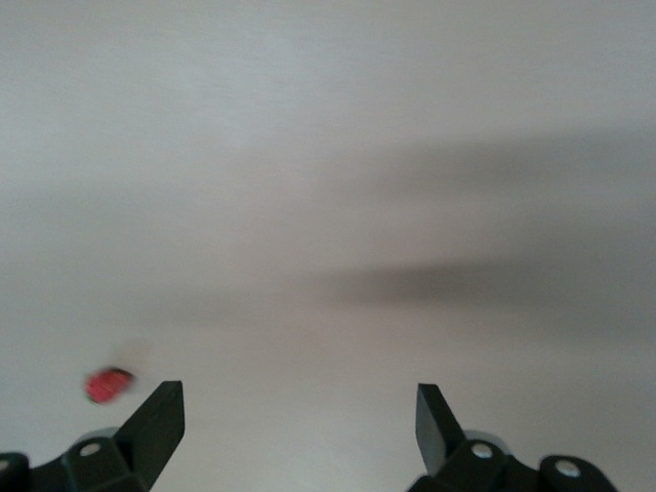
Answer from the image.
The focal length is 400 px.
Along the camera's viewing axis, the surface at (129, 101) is 295 millimetres out.
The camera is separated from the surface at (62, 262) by 351 millimetres.
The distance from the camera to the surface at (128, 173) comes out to 314 millimetres.
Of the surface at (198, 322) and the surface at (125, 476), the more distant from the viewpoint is the surface at (198, 322).
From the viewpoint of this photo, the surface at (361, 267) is 309 millimetres away.
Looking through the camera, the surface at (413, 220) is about 291 millimetres away.
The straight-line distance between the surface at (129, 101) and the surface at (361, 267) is 215 millimetres.
